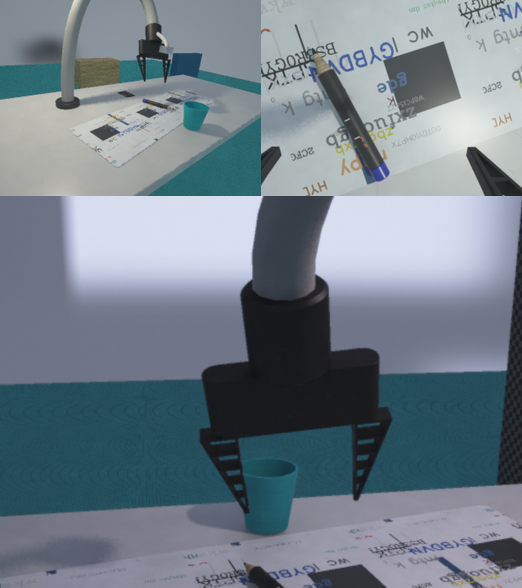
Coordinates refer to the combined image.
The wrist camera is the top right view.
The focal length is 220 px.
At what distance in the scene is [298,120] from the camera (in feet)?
0.691

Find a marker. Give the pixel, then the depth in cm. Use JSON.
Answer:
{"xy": [350, 118], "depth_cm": 20.0}

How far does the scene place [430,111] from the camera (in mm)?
226

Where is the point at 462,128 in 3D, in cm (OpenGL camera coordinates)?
(7.6, -3.3, -23.0)

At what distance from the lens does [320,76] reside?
197mm

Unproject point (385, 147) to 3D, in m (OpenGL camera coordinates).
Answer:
(-0.006, -0.051, -0.221)

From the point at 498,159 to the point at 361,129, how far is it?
156mm

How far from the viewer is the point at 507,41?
0.234 m

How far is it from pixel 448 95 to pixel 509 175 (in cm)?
11.5

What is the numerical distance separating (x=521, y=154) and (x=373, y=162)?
0.548 ft

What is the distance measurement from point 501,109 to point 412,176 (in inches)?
4.76

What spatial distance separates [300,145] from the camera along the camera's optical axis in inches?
8.32

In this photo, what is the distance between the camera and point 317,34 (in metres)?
0.210

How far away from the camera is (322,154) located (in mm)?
214

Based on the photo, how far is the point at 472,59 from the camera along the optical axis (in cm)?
23.0
